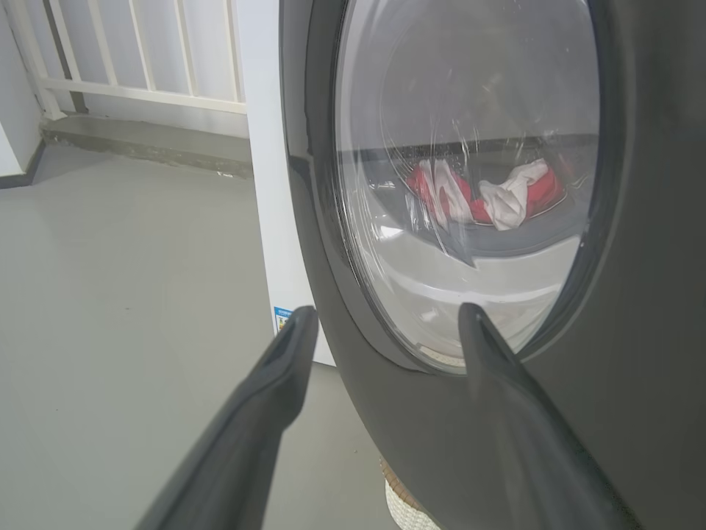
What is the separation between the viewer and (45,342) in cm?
74.5

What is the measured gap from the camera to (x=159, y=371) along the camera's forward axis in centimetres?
69.1

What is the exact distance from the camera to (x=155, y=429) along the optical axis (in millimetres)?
598

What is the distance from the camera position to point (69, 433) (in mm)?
589

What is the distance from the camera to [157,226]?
3.656ft

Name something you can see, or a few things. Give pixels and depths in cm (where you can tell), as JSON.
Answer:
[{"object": "white railing", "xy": [138, 58], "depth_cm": 121.1}, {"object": "door", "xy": [653, 369]}]

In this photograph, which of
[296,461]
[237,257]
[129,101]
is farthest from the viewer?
[129,101]

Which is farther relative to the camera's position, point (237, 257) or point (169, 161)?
point (169, 161)

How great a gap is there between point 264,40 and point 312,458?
57.4 centimetres

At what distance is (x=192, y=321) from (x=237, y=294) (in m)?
0.11

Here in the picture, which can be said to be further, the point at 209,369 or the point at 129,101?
the point at 129,101

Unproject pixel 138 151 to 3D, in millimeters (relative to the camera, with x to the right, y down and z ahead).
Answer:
(-799, -425, 1362)

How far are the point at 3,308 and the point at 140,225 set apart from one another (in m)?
0.39

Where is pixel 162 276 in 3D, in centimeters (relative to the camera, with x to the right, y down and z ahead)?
(-47.4, 2.8, 92.5)

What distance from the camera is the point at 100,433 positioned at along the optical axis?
0.59 m

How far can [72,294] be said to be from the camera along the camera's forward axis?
0.87 metres

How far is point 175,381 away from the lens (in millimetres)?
672

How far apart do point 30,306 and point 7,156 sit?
0.71 meters
